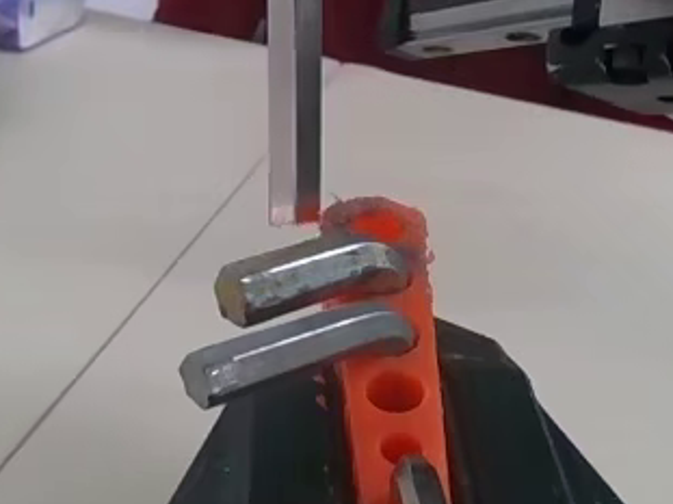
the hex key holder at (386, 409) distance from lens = 7.4 cm
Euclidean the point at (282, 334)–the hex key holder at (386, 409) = 1.1 cm
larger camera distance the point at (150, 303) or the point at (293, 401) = The point at (150, 303)
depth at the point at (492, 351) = 8.2 cm
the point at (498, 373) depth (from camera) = 7.8 cm
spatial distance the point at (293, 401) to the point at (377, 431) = 0.9 cm
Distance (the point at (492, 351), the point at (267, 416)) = 2.3 cm
